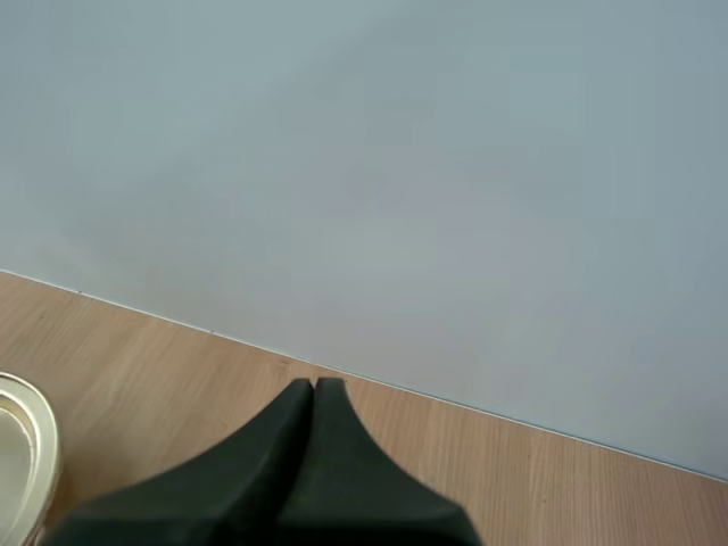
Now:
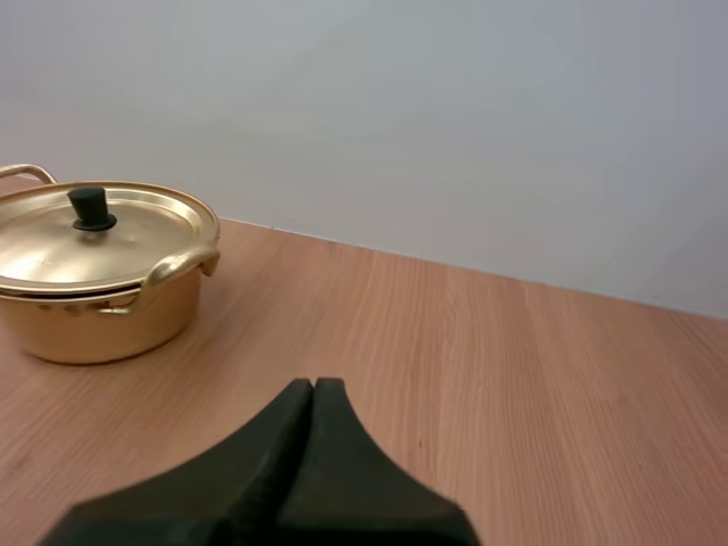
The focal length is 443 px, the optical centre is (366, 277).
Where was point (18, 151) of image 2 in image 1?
out of view
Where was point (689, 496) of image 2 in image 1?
out of view
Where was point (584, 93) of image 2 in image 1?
[650, 256]
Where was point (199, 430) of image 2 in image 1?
out of view
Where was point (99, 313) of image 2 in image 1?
out of view
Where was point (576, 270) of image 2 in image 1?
[607, 431]
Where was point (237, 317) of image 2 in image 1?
hidden
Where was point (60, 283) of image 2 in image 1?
out of view
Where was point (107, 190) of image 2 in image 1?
out of view
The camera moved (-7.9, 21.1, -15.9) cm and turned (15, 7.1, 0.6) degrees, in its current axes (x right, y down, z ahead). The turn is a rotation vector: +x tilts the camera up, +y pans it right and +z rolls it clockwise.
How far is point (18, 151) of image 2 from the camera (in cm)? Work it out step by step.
In image 1: out of view, so can't triangulate
Depth ≈ 51.6 cm
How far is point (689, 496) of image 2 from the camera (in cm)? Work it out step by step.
In image 1: out of view, so can't triangulate
Depth ≈ 27.4 cm
